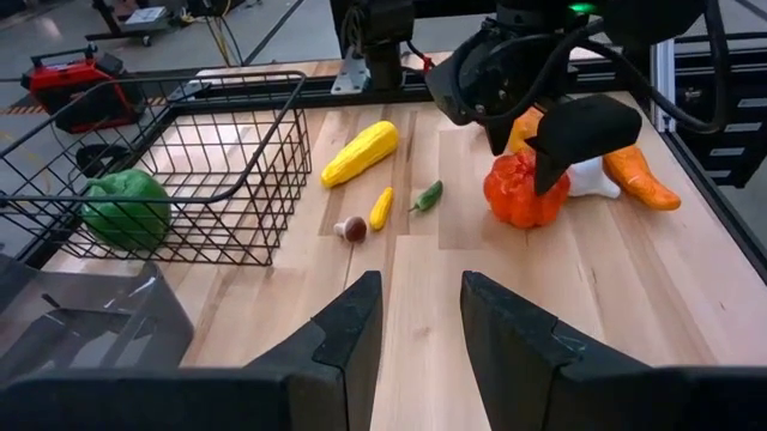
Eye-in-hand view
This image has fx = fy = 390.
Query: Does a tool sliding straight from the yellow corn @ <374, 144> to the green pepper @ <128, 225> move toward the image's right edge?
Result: no
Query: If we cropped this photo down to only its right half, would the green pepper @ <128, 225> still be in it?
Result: no
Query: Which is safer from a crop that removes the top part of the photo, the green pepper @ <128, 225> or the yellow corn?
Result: the green pepper
